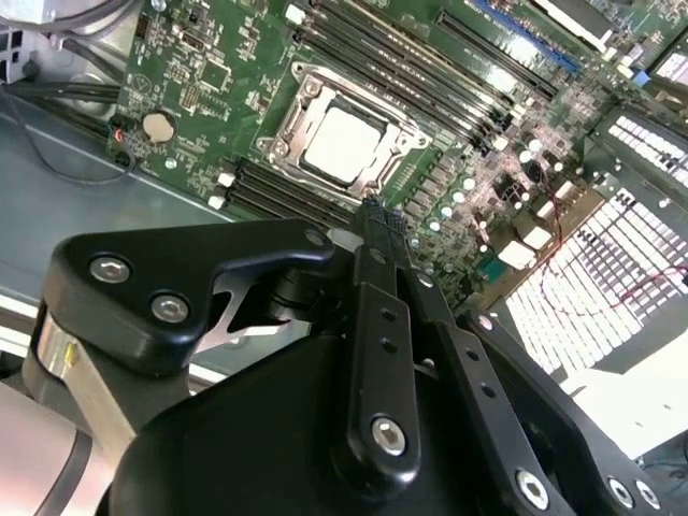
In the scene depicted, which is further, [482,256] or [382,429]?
[482,256]

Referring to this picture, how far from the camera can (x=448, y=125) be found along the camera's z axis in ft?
0.93

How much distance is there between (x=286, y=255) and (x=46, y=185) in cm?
22.8

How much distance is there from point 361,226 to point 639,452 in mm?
604

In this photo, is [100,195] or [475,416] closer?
[475,416]

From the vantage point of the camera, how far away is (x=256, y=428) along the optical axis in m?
0.06

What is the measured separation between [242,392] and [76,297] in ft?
0.10

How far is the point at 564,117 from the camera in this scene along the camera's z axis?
0.920 ft

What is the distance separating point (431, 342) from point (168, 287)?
0.06 metres

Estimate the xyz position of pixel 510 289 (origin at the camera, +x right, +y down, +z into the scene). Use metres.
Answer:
(0.127, 0.026, 0.323)

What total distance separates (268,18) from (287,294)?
20.9 cm

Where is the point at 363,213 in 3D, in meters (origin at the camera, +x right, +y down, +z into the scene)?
(0.008, -0.015, 0.149)

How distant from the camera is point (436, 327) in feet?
0.32

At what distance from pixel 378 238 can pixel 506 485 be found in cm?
8.4

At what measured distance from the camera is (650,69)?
10.24 inches

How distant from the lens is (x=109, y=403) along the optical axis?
0.07 metres

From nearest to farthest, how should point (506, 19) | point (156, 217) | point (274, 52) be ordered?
1. point (506, 19)
2. point (274, 52)
3. point (156, 217)

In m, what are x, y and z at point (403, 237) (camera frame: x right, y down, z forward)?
(0.021, -0.007, 0.148)

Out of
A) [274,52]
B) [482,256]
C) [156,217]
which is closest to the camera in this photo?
[274,52]

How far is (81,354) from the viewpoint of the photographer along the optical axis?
0.230 feet

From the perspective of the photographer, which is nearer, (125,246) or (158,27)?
(125,246)

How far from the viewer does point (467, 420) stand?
7.5 centimetres

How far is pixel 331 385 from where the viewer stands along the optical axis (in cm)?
7.7
